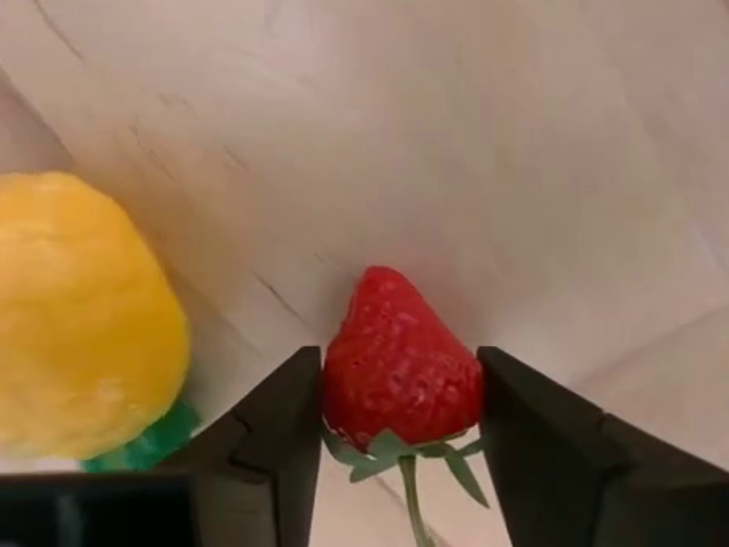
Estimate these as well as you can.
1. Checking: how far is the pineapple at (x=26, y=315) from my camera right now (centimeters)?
about 7.8 centimeters
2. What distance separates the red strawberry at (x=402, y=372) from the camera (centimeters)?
about 8.6 centimeters
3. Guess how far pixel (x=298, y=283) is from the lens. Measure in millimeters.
about 116 millimeters
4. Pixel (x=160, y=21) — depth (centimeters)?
about 9.6 centimeters
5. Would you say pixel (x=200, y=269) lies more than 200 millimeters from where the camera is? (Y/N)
N
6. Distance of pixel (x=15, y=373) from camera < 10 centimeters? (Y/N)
Y
